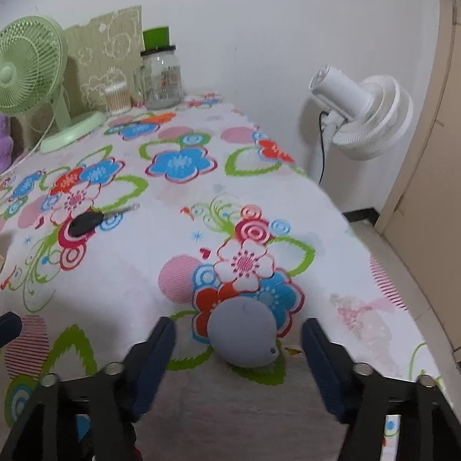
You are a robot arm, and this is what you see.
Operator: From this photo, how wide is the grey rounded disc? Report lengths in m. Format: JSON
Robot: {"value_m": 0.038}
Operator: Depth-wise, which is further back, the grey rounded disc or the flowered tablecloth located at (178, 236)? Format: JSON
Robot: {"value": "flowered tablecloth"}
